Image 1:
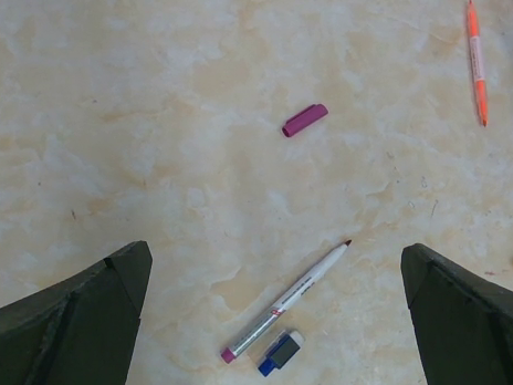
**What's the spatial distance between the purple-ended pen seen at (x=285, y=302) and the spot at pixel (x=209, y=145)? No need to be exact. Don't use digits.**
fourteen centimetres

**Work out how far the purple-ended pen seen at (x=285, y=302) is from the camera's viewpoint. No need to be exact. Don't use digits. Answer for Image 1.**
thirty-two centimetres

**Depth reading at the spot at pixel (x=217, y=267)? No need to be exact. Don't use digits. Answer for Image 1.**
thirty-three centimetres

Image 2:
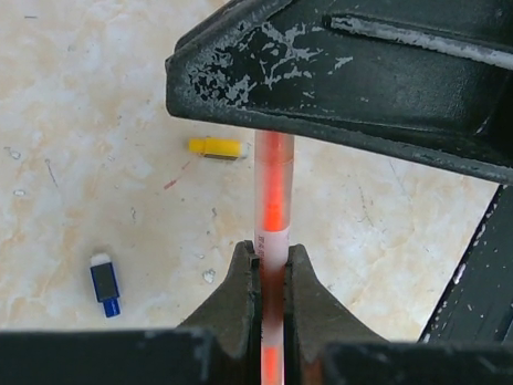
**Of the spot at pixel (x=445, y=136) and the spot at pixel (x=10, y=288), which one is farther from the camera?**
the spot at pixel (x=10, y=288)

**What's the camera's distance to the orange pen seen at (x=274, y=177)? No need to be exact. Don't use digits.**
eleven centimetres

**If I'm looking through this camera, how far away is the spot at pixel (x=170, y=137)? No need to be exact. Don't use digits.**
thirty centimetres

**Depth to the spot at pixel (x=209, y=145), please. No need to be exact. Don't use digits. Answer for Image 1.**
thirty-five centimetres

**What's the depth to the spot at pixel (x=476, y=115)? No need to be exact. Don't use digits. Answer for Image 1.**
forty-one centimetres

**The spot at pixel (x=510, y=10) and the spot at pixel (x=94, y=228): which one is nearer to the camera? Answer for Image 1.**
the spot at pixel (x=94, y=228)

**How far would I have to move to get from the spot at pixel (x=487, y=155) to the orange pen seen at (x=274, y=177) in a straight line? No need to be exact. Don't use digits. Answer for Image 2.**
five centimetres

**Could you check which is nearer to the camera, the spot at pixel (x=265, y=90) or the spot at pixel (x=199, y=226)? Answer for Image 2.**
the spot at pixel (x=265, y=90)

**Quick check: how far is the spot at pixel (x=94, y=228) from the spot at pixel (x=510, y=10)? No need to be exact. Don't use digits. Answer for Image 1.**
forty-six centimetres

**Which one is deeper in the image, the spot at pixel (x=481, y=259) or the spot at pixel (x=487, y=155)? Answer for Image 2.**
the spot at pixel (x=481, y=259)

